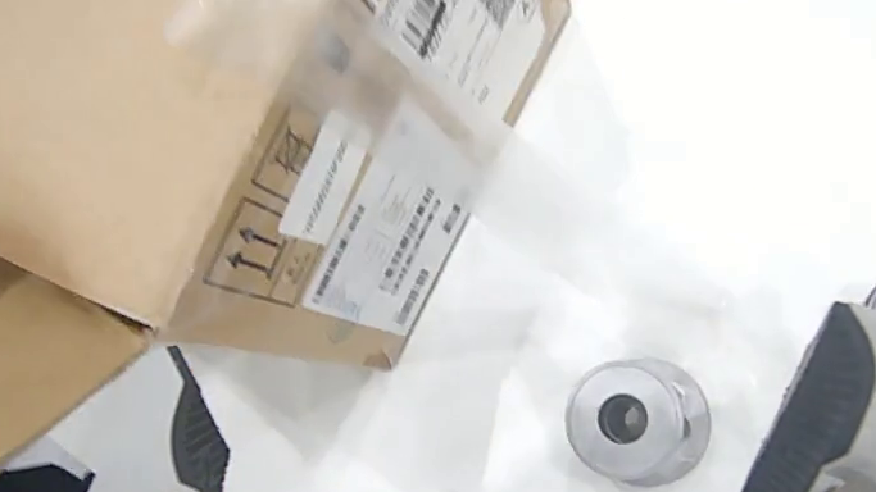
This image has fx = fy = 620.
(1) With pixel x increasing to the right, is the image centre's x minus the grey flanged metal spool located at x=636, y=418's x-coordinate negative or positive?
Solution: Negative.
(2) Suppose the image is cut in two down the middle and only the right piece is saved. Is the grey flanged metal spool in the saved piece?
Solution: Yes.
